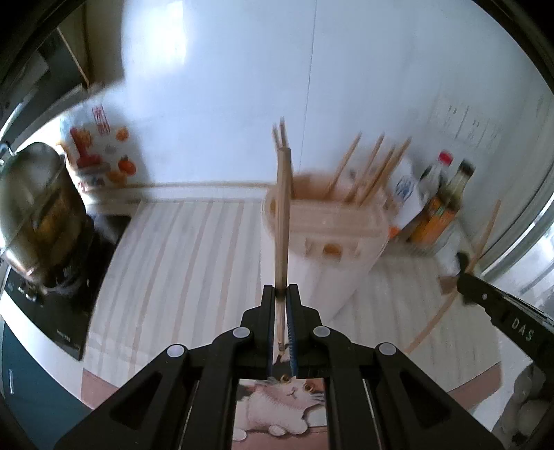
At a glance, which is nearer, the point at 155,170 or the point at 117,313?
the point at 117,313

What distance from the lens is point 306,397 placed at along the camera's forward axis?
10.68 inches

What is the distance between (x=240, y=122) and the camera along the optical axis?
0.366m

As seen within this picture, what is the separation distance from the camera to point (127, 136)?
0.366 metres

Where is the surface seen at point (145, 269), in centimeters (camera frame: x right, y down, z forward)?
(-28.7, 7.3, 39.5)

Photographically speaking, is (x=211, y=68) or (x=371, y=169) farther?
(x=371, y=169)

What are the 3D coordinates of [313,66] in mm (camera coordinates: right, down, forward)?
(61, -286, 268)

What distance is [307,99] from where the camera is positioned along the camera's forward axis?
323 millimetres

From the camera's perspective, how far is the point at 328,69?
0.884ft

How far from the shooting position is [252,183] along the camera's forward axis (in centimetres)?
49.5

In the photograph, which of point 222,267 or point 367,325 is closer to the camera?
point 367,325

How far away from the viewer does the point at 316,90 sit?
30.6 cm

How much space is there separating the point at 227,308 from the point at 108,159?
501 mm

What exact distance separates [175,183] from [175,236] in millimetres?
149

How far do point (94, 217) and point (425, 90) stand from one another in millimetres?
908

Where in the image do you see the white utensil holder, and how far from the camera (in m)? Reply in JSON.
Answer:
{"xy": [325, 242], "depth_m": 0.206}

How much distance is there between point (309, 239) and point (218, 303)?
0.806 feet

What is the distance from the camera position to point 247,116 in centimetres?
35.6
